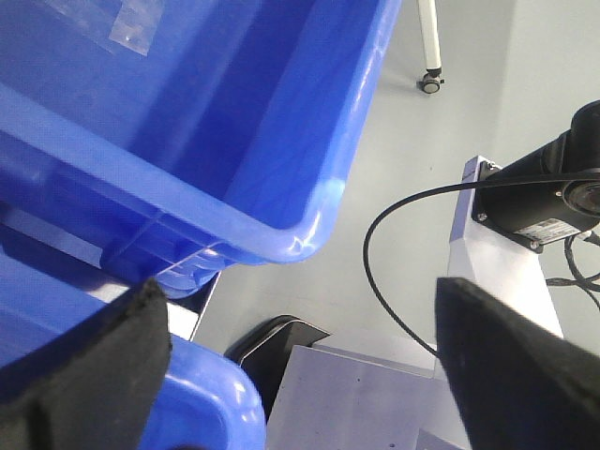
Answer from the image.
What's the additional depth of the surface at (468, 72) compared with the surface at (217, 249) (centimetres)? No need to be exact.
Answer:
165 centimetres
Which one's nearer, the surface at (556, 416) or the surface at (437, 127)?
Answer:
the surface at (556, 416)
From the camera, how far is the surface at (473, 139) (centimetres)? No need to be exact.
Answer:
174 centimetres
Find the depth of the surface at (220, 319). Give it in centimetres. No need to be exact.
Answer:
113 centimetres
